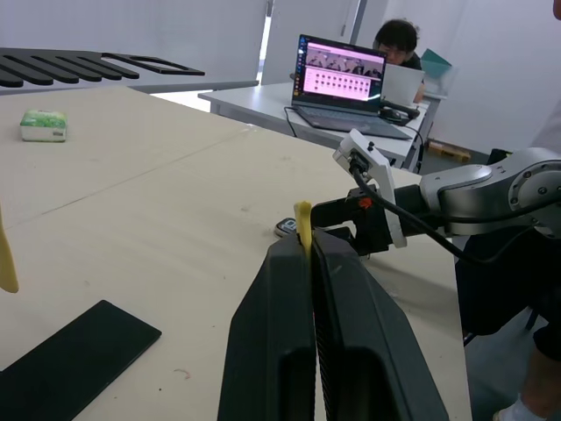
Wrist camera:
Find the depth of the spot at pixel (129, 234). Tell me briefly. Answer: Its depth is about 33.7 centimetres.
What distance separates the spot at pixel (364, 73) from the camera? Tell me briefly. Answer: Looks like 144.9 centimetres.
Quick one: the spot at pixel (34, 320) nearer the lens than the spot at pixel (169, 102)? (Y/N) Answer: Y
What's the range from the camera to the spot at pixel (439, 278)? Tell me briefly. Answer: It's roughly 36.6 centimetres from the lens.
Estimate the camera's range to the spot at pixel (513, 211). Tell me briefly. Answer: Around 28.7 centimetres.
